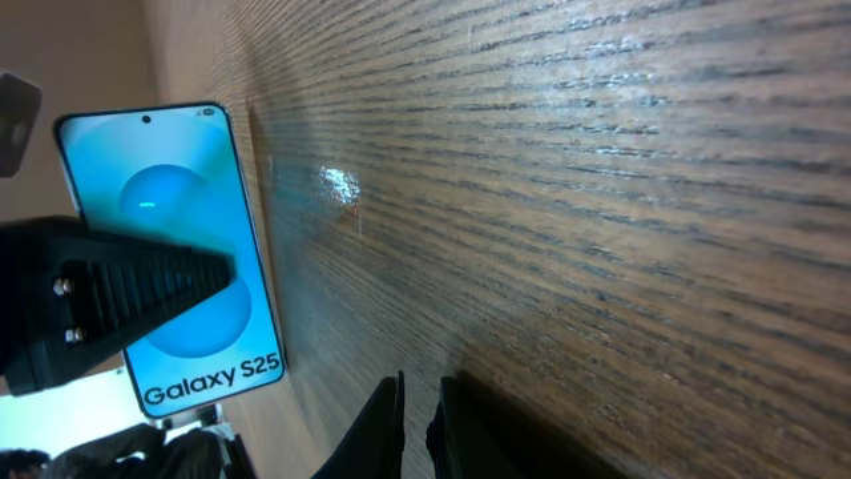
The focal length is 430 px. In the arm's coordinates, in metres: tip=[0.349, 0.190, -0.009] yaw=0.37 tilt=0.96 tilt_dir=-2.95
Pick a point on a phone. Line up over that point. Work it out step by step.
Phone: at (152, 161)
Going straight down, the gripper lands at: (440, 387)
Error right in the picture ~ -0.150 m
Error up in the picture ~ 0.040 m
Picture right, in the arm's axes = (cos(yaw), sin(yaw)) = (cos(0.37), sin(0.37)) = (0.932, 0.362)
Picture up, in the arm's axes = (-sin(yaw), cos(yaw)) = (-0.362, 0.932)
Move = error right * picture right + error up * picture up = -0.150 * (0.932, 0.362) + 0.040 * (-0.362, 0.932) = (-0.154, -0.017) m
Goal = tip + move = (0.349, 0.190) + (-0.154, -0.017) = (0.195, 0.173) m
Distance to move = sqrt((-0.154)**2 + (-0.017)**2) = 0.155 m
Lined up to begin with (within 0.02 m)? 0.155 >= 0.02, so no
